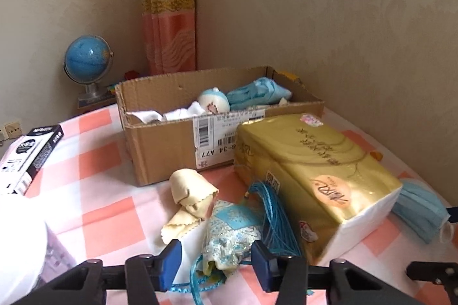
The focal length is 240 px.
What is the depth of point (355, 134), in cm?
33.0
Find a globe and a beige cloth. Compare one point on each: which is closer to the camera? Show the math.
Globe: at (88, 59), depth ≈ 75.4 cm
Beige cloth: at (192, 190), depth ≈ 19.9 cm
Compare the depths: 19.9 < 75.4
Closer: beige cloth
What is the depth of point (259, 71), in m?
0.337
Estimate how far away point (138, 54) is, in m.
1.017
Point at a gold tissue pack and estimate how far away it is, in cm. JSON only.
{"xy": [334, 190], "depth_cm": 15.0}
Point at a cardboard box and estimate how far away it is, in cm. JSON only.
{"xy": [163, 148], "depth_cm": 21.2}
